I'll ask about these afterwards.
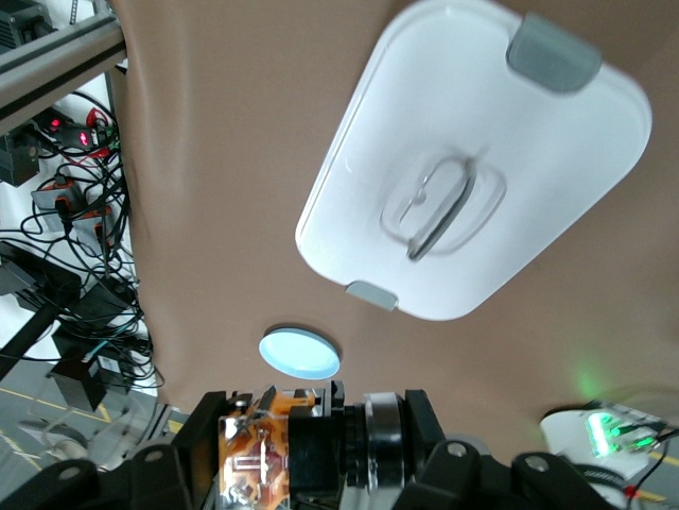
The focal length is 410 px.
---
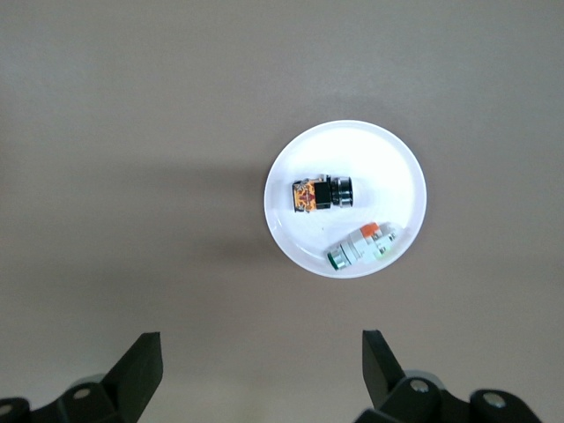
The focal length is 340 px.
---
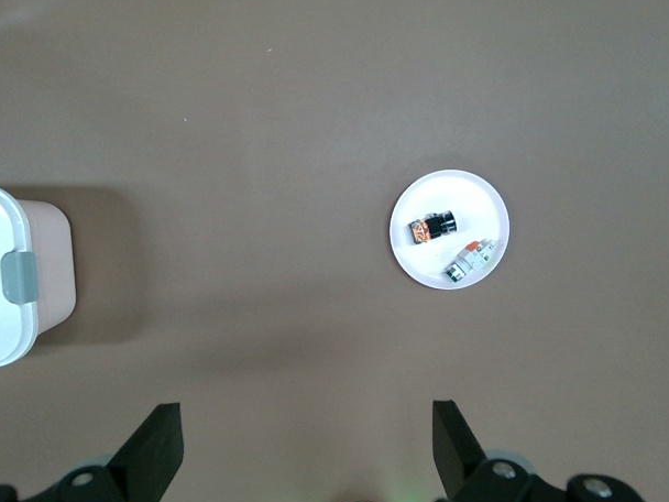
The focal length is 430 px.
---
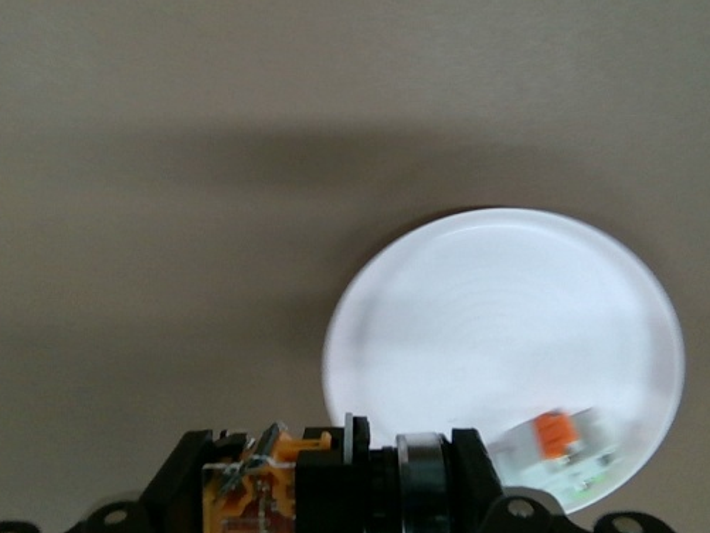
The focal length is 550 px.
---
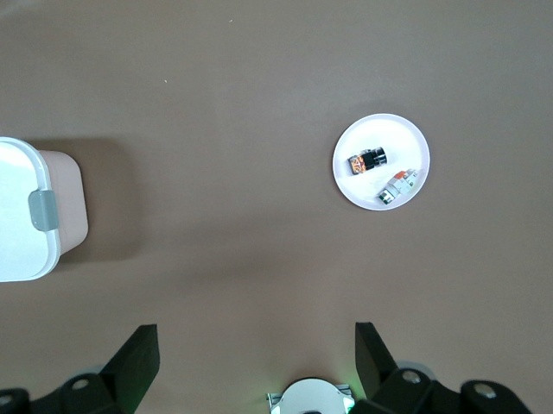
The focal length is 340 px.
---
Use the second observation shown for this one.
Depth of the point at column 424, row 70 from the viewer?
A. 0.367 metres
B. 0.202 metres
A. 0.367 metres
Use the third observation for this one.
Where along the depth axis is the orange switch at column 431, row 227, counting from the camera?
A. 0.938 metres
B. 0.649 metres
B. 0.649 metres
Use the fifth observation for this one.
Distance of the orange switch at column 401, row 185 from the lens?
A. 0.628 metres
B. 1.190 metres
A. 0.628 metres
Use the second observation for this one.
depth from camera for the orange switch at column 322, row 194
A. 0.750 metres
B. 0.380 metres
B. 0.380 metres
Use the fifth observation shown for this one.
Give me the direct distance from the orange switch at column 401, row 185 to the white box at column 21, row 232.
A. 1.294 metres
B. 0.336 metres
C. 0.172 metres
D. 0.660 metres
D. 0.660 metres
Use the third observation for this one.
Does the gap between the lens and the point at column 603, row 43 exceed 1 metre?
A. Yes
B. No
B. No
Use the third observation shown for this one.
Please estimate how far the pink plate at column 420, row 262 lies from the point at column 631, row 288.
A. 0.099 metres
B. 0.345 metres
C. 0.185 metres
B. 0.345 metres
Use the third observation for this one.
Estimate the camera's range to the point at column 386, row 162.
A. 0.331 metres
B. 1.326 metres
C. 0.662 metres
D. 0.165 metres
C. 0.662 metres
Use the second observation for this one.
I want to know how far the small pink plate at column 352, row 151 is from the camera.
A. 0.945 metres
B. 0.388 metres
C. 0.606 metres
B. 0.388 metres
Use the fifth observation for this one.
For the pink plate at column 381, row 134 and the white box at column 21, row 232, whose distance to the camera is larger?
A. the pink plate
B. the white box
A. the pink plate
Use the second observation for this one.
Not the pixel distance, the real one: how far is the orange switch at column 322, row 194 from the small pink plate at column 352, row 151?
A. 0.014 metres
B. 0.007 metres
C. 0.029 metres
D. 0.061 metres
D. 0.061 metres
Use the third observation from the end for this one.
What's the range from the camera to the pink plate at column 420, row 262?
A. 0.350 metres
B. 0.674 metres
B. 0.674 metres
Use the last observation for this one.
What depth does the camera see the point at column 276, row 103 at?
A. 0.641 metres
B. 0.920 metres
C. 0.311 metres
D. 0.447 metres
A. 0.641 metres
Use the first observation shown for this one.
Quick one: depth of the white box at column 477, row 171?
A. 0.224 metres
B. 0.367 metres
B. 0.367 metres
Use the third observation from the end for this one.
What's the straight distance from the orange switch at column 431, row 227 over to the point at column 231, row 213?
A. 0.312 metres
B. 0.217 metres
A. 0.312 metres
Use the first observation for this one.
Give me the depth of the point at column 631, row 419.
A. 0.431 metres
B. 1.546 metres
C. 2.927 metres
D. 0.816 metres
D. 0.816 metres
